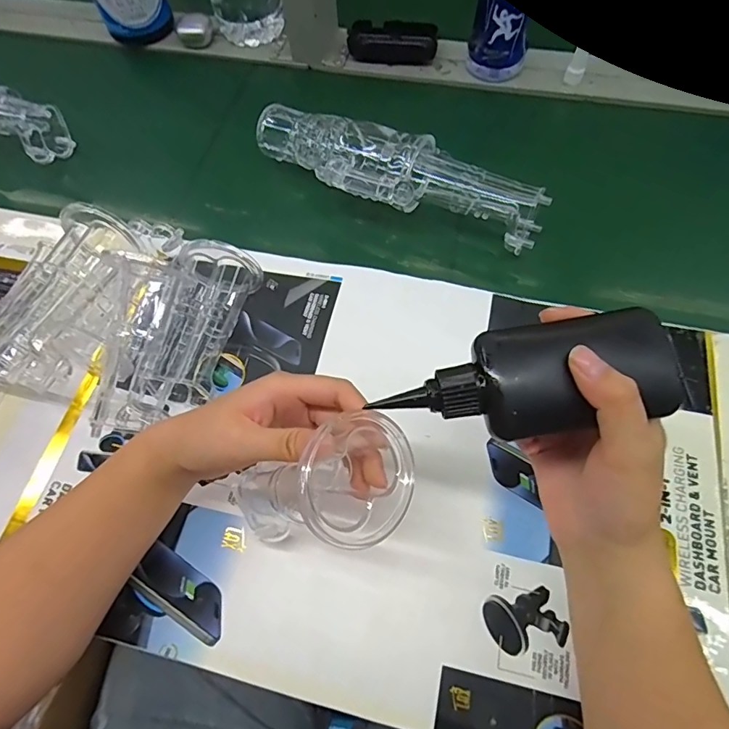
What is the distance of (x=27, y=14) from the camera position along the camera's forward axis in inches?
27.90

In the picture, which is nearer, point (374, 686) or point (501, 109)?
point (374, 686)

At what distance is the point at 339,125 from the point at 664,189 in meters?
0.422

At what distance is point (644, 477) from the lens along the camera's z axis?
0.712 ft

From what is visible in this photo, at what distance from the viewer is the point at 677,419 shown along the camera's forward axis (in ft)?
1.256

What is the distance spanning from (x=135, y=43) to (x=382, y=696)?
77.4 centimetres

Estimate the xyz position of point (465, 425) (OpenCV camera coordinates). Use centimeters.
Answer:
(8.2, 5.0, 38.3)

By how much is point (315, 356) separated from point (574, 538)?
24.1 cm

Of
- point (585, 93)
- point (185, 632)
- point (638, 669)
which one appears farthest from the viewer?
point (585, 93)

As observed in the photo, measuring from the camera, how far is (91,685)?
1.433ft

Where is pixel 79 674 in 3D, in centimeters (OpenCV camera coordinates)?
(-26.0, 28.2, 43.2)

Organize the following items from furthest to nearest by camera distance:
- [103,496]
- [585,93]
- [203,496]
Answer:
[585,93] → [203,496] → [103,496]

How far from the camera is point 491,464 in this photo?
0.370 meters

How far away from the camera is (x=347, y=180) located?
44.1 cm

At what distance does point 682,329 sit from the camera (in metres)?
0.412

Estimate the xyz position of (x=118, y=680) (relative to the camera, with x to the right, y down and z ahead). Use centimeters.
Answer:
(-22.6, 29.0, 43.5)

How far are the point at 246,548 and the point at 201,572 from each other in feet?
0.115

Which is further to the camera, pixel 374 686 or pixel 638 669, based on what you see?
pixel 374 686

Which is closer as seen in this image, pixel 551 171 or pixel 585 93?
pixel 585 93

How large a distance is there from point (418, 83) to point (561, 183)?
0.760 ft

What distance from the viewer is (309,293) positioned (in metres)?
0.437

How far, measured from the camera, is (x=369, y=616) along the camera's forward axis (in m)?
0.326

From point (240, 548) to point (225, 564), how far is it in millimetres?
14
